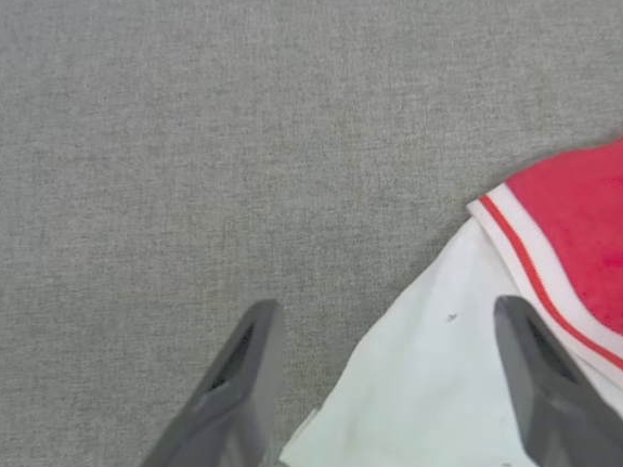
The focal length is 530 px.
Q1. What's the camera's distance to pixel [528, 140]? Tell me briefly.
A1. Maybe 8.2 inches.

Q2. Depth to pixel [119, 241], please. Tell me briefly.
A2. 9.0 inches or so.

Q3. Which is the closer of the two, pixel [552, 379] or pixel [529, 92]? Answer in a sentence.
A3. Pixel [552, 379] is nearer the lens.

Q4. What's the distance from my viewpoint to pixel [438, 46]? Tell me briefly.
A4. 9.0 inches.

Q5. Is it more than 5 inches from the camera to pixel [2, 409]?
A5. Yep.

Q6. Distance of pixel [297, 10] from the lens? Tell me briefly.
A6. About 9.7 inches.

Q7. In the actual world, pixel [438, 46] is how far from pixel [2, 409]? Answer in a sentence.
A7. I'd say 9.0 inches.

